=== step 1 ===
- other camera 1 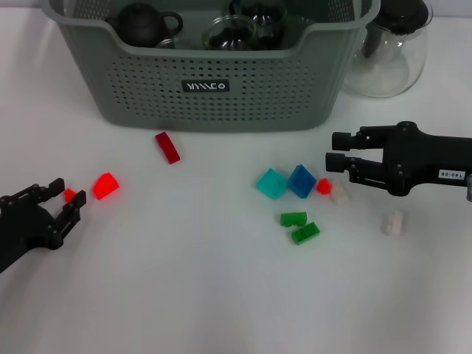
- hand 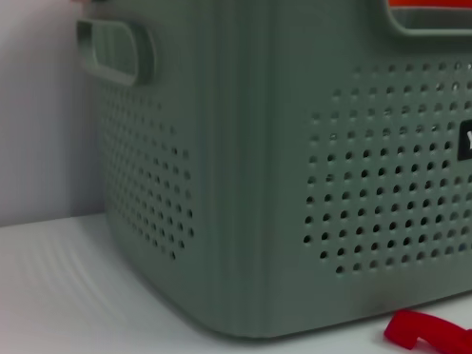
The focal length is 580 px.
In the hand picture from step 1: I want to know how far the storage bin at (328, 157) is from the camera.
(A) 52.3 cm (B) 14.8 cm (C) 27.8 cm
C
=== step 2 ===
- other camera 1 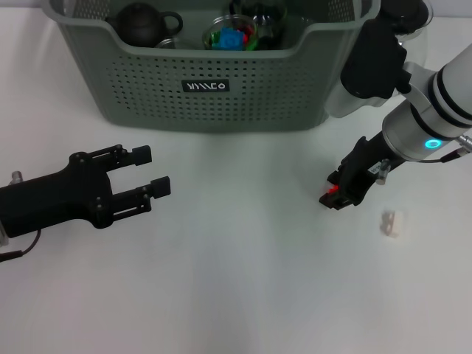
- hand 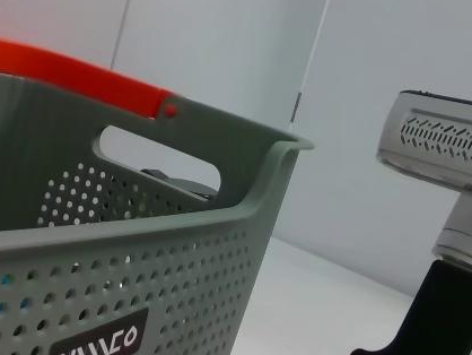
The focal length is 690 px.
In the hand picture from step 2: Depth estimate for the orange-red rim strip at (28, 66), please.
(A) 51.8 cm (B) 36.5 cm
A
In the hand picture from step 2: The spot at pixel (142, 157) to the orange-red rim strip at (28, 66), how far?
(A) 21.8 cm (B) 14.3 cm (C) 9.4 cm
A
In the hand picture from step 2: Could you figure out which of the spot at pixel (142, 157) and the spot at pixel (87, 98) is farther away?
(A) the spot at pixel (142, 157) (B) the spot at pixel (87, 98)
A
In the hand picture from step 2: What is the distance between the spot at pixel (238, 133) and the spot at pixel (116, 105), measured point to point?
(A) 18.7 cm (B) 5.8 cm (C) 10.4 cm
C
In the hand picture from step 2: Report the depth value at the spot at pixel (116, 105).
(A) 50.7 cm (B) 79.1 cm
A
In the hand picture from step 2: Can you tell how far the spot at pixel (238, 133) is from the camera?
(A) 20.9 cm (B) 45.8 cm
B
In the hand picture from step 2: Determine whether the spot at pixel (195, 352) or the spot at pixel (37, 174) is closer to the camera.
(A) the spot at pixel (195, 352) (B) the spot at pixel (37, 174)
A
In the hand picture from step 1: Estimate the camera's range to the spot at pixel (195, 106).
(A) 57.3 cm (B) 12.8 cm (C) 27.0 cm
C
